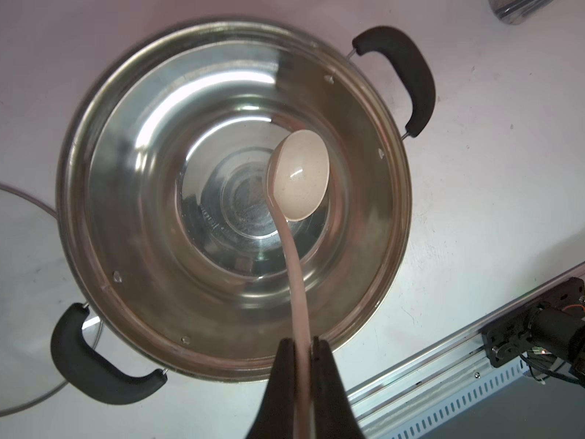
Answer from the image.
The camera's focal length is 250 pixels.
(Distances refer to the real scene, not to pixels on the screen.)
distance from the point at <34, 337> to the point at <340, 106> is roughly 15.9 inches
distance from the point at <17, 354> to the point at <33, 376> is roughly 1.2 inches
distance from the point at <61, 68> to the point at <251, 141> is roughly 7.8 inches
